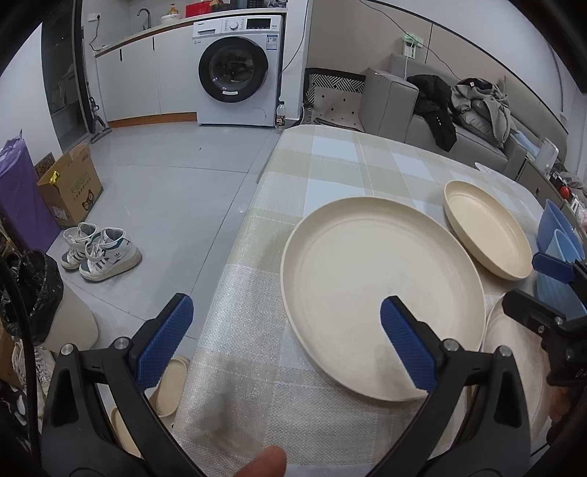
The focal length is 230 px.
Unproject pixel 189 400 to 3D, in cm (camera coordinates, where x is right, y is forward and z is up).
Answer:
(-7.1, 12.2, -12.0)

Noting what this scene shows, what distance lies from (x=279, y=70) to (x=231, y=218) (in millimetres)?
1172

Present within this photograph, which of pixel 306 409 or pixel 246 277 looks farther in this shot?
pixel 246 277

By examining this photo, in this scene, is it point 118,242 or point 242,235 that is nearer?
point 242,235

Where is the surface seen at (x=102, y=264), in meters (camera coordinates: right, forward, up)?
(-0.794, 0.733, -0.122)

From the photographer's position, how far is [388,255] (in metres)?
0.232

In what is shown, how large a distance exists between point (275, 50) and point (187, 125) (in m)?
1.186

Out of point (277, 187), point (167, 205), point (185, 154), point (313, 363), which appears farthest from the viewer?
point (185, 154)

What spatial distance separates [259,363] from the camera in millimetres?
149

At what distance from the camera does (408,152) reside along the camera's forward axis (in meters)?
0.444

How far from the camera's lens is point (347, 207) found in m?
0.260

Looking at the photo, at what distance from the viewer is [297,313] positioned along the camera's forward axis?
0.587ft

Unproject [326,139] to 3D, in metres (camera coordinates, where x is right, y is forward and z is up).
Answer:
(0.086, 0.434, 0.202)

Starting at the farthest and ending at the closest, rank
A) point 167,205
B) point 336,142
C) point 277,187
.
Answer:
1. point 167,205
2. point 336,142
3. point 277,187

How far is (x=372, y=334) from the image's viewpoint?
169 mm

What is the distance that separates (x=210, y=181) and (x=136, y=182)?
57.4 centimetres

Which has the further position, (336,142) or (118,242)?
(118,242)

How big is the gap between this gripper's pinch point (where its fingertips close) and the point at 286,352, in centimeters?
6.0

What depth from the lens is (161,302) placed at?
2.566ft

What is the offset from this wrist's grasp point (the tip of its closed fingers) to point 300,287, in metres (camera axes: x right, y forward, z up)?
(0.014, 0.068, -0.011)

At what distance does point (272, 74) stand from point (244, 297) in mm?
1720

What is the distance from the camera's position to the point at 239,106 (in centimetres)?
160.1

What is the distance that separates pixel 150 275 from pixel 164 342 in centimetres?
94.8

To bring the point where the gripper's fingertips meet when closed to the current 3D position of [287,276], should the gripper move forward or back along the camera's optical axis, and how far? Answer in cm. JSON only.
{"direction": "forward", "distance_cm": 6.0}

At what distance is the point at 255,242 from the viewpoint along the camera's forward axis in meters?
0.232

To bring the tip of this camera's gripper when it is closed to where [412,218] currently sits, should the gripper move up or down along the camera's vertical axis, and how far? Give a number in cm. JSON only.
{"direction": "up", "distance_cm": 5.9}

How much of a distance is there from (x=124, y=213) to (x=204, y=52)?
1.362m
